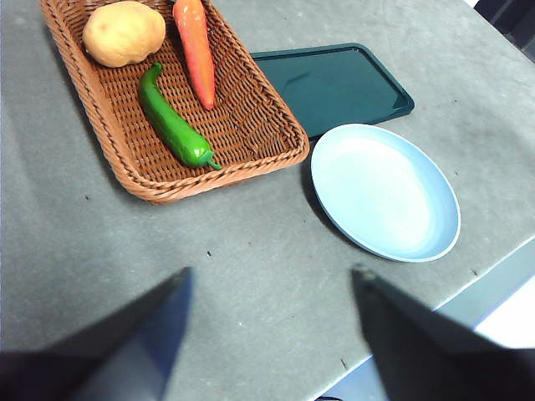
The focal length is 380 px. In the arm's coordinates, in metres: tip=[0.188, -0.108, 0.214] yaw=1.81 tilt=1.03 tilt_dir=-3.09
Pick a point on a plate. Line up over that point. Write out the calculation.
Plate: at (384, 190)
Going straight down, the gripper lands at: (195, 392)
Offset right in the image ≈ 0.213 m
Offset up in the image ≈ 0.244 m
Image right, in the arm's axes = (cos(yaw), sin(yaw)) = (cos(1.81), sin(1.81)) = (-0.237, 0.972)
Image up, in the arm's axes = (-sin(yaw), cos(yaw)) = (-0.972, -0.237)
Move = offset right × image right + offset up × image up = 0.213 × (-0.237, 0.972) + 0.244 × (-0.972, -0.237) = (-0.288, 0.149) m
New position = tip + move = (0.188, -0.108) + (-0.288, 0.149) = (-0.100, 0.041) m
Length of the move = √((-0.288)² + 0.149²) = 0.324 m
Lined up already (within 0.02 m)? 0.324 ≥ 0.02, so no
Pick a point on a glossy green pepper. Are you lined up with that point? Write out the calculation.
Glossy green pepper: at (171, 124)
Going straight down, the gripper lands at: (195, 392)
Offset right in the image ≈ -0.057 m
Offset up in the image ≈ 0.231 m
Image right, in the arm's axes = (cos(yaw), sin(yaw)) = (cos(1.81), sin(1.81)) = (-0.237, 0.972)
Image up, in the arm's axes = (-sin(yaw), cos(yaw)) = (-0.972, -0.237)
Move = offset right × image right + offset up × image up = -0.057 × (-0.237, 0.972) + 0.231 × (-0.972, -0.237) = (-0.211, -0.110) m
New position = tip + move = (0.188, -0.108) + (-0.211, -0.110) = (-0.023, -0.218) m
Length of the move = √((-0.211)² + (-0.110)²) = 0.238 m
Lined up (within 0.02 m)? 0.238 ≥ 0.02, so no
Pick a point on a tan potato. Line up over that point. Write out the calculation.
Tan potato: at (124, 32)
Going straight down, the gripper lands at: (195, 392)
Offset right in the image ≈ -0.120 m
Offset up in the image ≈ 0.322 m
Image right, in the arm's axes = (cos(yaw), sin(yaw)) = (cos(1.81), sin(1.81)) = (-0.237, 0.972)
Image up, in the arm's axes = (-sin(yaw), cos(yaw)) = (-0.972, -0.237)
Move = offset right × image right + offset up × image up = -0.120 × (-0.237, 0.972) + 0.322 × (-0.972, -0.237) = (-0.285, -0.193) m
New position = tip + move = (0.188, -0.108) + (-0.285, -0.193) = (-0.097, -0.301) m
Length of the move = √((-0.285)² + (-0.193)²) = 0.344 m
Lined up already (within 0.02 m)? 0.344 ≥ 0.02, so no
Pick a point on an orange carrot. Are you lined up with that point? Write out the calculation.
Orange carrot: at (196, 49)
Going straight down, the gripper lands at: (195, 392)
Offset right in the image ≈ -0.046 m
Offset up in the image ≈ 0.347 m
Image right, in the arm's axes = (cos(yaw), sin(yaw)) = (cos(1.81), sin(1.81)) = (-0.237, 0.972)
Image up, in the arm's axes = (-sin(yaw), cos(yaw)) = (-0.972, -0.237)
Move = offset right × image right + offset up × image up = -0.046 × (-0.237, 0.972) + 0.347 × (-0.972, -0.237) = (-0.326, -0.127) m
New position = tip + move = (0.188, -0.108) + (-0.326, -0.127) = (-0.138, -0.235) m
Length of the move = √((-0.326)² + (-0.127)²) = 0.350 m
Lined up (within 0.02 m)? 0.350 ≥ 0.02, so no
